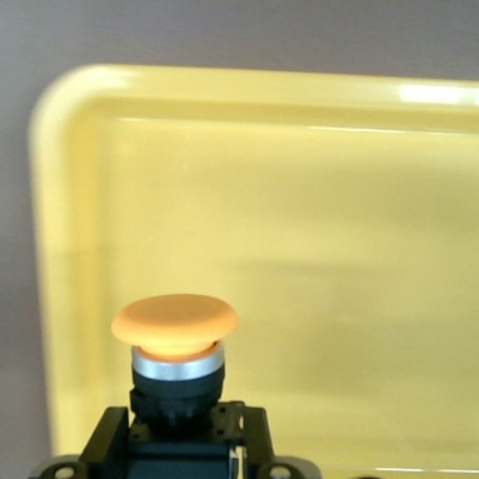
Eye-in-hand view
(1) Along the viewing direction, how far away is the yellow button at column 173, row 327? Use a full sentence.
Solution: The yellow button at column 173, row 327 is at a depth of 14.6 centimetres.
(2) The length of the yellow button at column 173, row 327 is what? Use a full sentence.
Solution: Taking its longest dimension, the yellow button at column 173, row 327 measures about 3.8 centimetres.
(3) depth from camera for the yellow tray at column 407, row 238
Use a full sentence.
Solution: Measured from the camera, the yellow tray at column 407, row 238 is 27.1 centimetres away.
